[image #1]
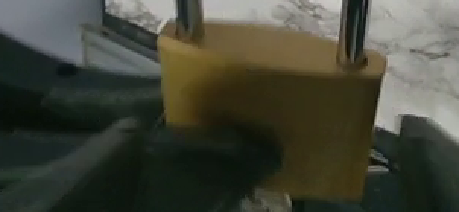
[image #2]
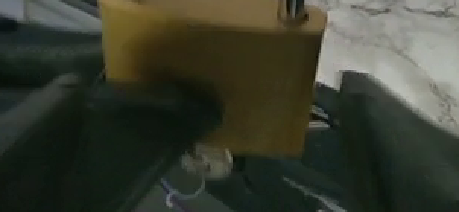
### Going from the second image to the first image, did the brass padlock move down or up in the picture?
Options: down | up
down

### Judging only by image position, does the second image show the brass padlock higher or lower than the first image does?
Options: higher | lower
higher

